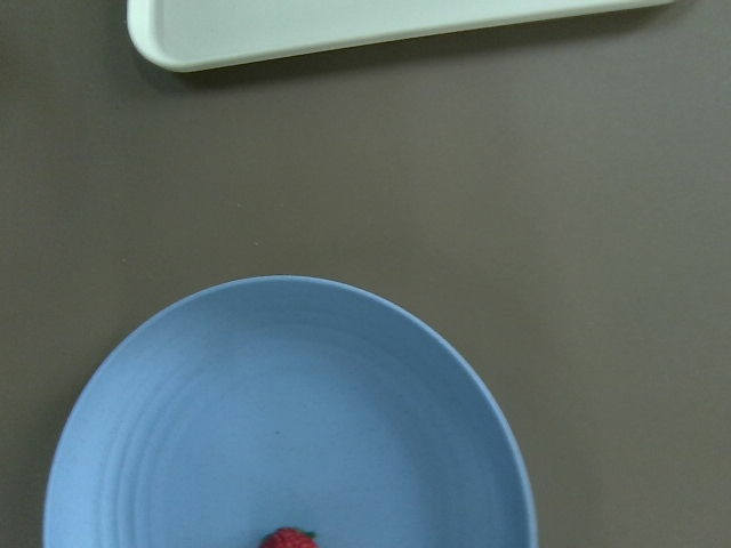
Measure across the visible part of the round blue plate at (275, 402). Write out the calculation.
Physical size ≈ 19.4 cm
Edge pixels: (73, 412), (499, 412)
Apparent size = 499 − 73 = 426 px
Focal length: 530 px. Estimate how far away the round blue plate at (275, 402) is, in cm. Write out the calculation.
Distance = focal length × physical size ÷ apparent size = 530 × 19.4 ÷ 426 = 24.1 cm
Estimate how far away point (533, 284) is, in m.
0.25
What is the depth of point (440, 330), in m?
0.25
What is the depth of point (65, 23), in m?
0.31
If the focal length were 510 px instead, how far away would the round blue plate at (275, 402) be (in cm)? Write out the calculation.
Distance = focal length × physical size ÷ apparent size = 510 × 19.4 ÷ 426 = 23.2 cm
